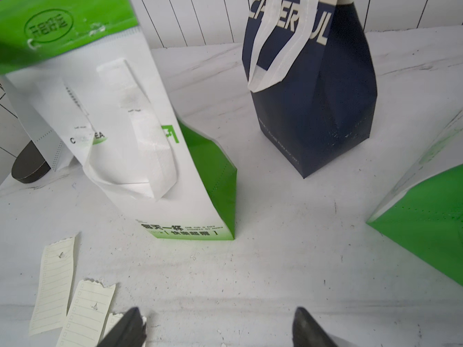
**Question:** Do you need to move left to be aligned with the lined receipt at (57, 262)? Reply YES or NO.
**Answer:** YES.

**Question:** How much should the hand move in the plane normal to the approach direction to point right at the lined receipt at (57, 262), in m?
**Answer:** 0.266 m left, 0.185 m down.

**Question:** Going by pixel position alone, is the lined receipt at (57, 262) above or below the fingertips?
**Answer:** Above.

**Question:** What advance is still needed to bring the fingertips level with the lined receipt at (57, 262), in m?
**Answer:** 0.226 m.

